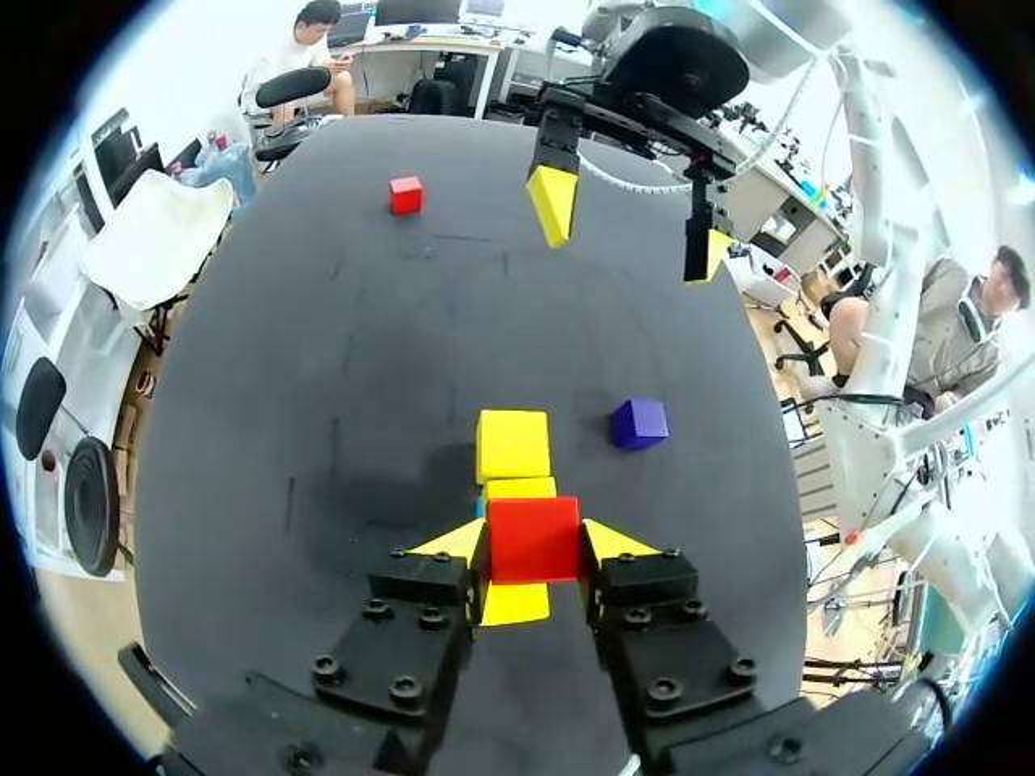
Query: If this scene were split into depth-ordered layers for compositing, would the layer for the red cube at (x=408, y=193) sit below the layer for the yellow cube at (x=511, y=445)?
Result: yes
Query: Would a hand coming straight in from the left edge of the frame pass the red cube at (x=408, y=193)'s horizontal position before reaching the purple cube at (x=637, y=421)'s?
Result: yes
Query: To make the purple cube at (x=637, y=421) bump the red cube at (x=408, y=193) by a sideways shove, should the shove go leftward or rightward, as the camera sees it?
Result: leftward
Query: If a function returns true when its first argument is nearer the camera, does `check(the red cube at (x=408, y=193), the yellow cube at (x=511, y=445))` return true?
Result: no
